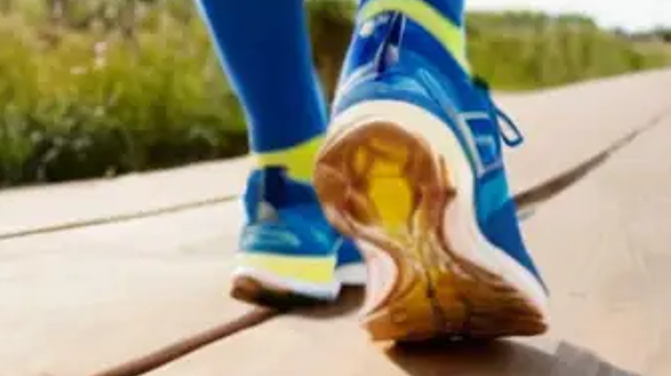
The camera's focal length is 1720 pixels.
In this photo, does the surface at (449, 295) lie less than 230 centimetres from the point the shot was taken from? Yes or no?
yes
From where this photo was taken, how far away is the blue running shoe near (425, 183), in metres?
around 0.991 metres
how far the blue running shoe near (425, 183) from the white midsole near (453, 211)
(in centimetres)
around 2.4 centimetres
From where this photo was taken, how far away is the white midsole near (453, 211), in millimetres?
around 997 millimetres
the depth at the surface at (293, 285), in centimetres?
around 126.1 centimetres
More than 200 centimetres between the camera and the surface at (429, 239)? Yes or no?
no
